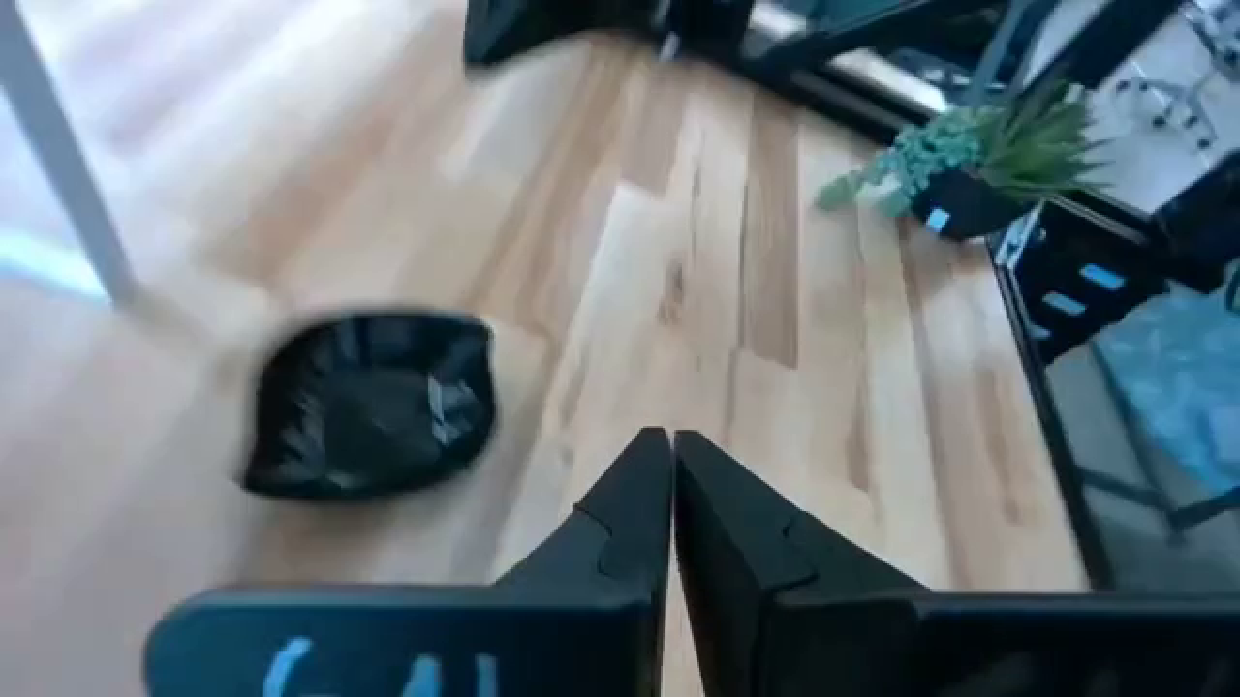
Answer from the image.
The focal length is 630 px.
The real-world width of the glossy black squarish plate at 376,409 is close to 0.086 m.
The glossy black squarish plate at 376,409 sits 0.235 m from the camera.
